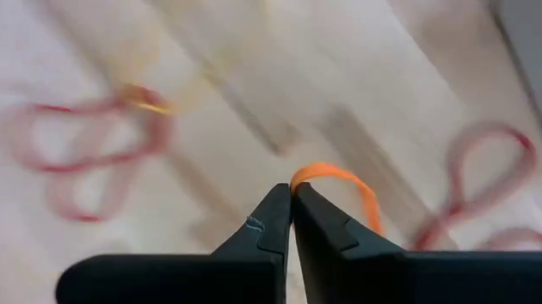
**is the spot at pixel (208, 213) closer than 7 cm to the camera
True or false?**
False

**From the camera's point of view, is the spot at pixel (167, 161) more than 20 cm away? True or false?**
False

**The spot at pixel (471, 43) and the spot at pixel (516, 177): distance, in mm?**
Roughly 71 mm

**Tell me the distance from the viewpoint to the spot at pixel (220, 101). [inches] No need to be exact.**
Roughly 5 in

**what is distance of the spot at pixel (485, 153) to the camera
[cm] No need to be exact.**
Roughly 14 cm

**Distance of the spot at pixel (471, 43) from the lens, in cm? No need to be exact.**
Roughly 14 cm

